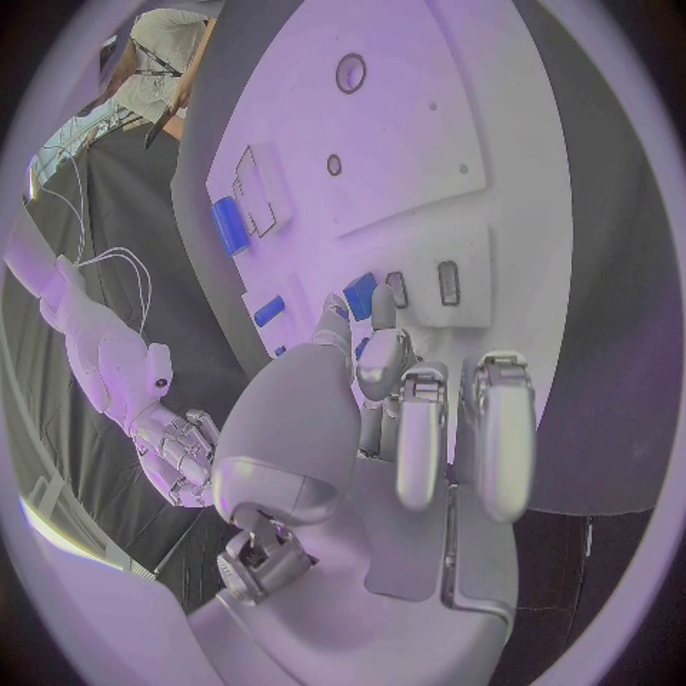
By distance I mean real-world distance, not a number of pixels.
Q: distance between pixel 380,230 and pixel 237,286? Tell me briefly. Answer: My estimate is 312 mm.
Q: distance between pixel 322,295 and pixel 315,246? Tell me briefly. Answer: My estimate is 41 mm.
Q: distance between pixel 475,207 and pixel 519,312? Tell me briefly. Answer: My estimate is 57 mm.
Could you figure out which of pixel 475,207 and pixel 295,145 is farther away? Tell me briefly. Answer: I'd go with pixel 295,145.
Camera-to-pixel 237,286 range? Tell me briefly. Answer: I'd estimate 332 mm.
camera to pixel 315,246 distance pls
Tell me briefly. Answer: Looks like 166 mm.
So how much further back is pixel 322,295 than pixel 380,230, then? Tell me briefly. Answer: 69 mm behind.
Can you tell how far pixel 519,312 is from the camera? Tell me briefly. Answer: Estimated at 90 mm.
